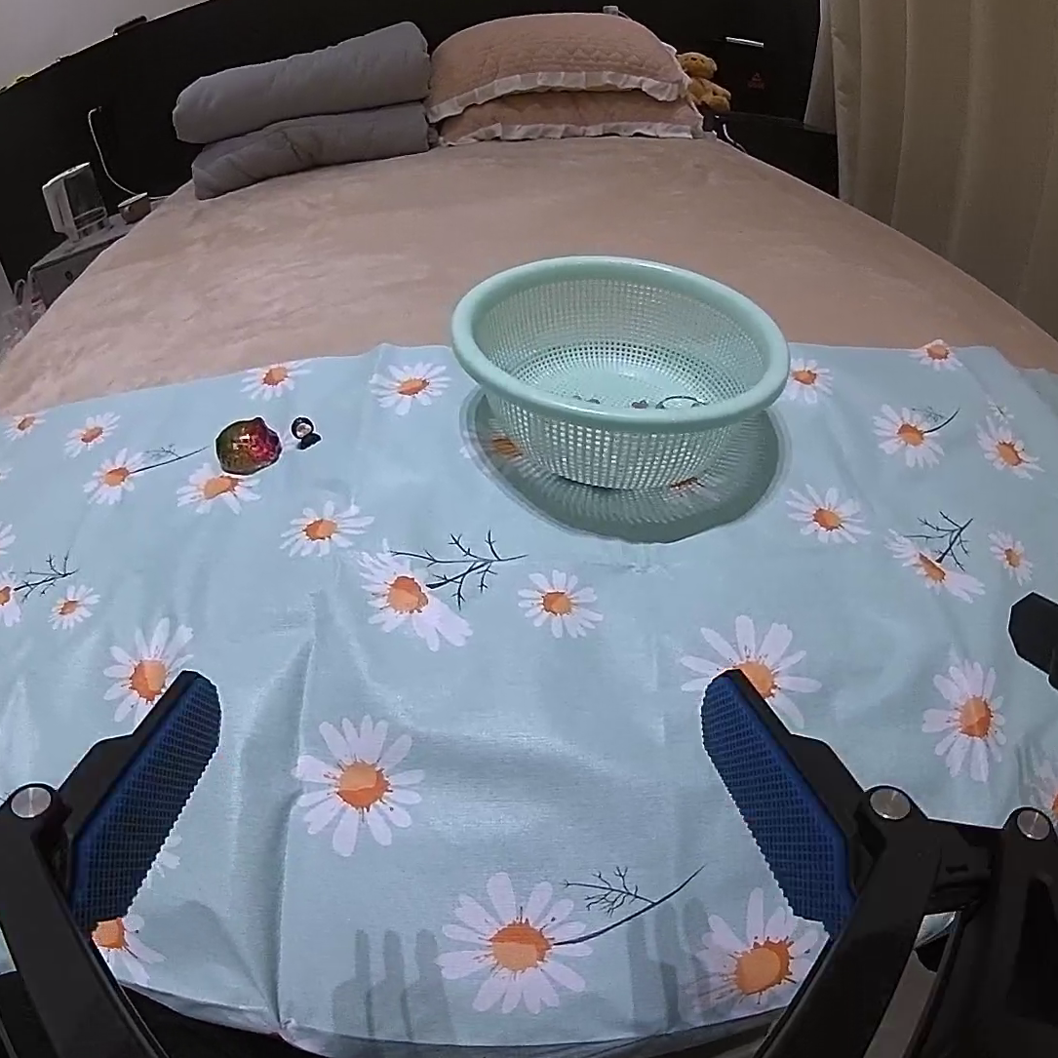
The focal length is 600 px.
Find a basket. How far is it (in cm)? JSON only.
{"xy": [618, 372], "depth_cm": 44.0}
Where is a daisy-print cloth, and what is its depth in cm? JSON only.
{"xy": [461, 846], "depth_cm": 21.8}
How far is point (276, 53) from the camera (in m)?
1.336
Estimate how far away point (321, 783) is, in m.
0.242
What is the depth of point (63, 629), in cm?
30.5
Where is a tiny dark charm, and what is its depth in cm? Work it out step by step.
Pixel: (245, 447)
Edges: (217, 456), (278, 436)
Apparent size = sqrt((278 - 217)^2 + (456 - 436)^2) = 64 px
True size ≈ 4.6 cm
Distance from the camera = focal length * true size / apparent size = 600 * 4.6 / 64 = 43.1 cm
